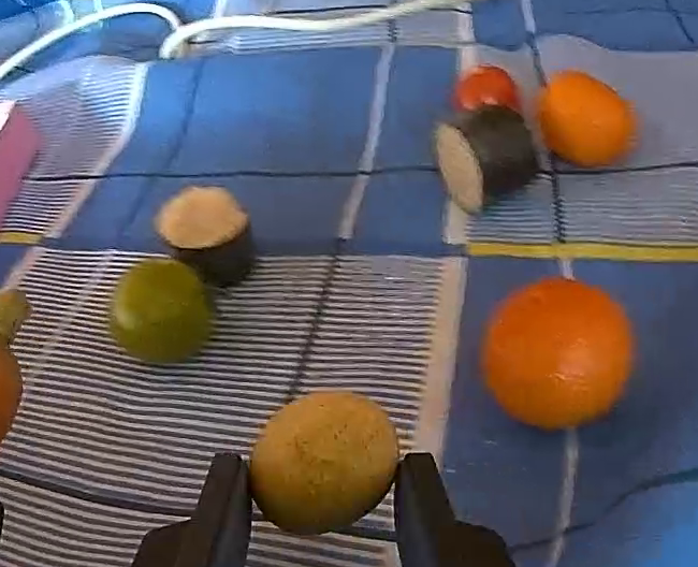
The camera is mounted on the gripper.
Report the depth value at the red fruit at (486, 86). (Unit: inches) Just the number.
10.4

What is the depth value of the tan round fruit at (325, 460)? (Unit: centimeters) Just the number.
11.1

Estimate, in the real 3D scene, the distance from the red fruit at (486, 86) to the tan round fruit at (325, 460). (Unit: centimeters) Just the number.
19.9

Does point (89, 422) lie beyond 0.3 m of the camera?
No

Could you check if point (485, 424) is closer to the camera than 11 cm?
No

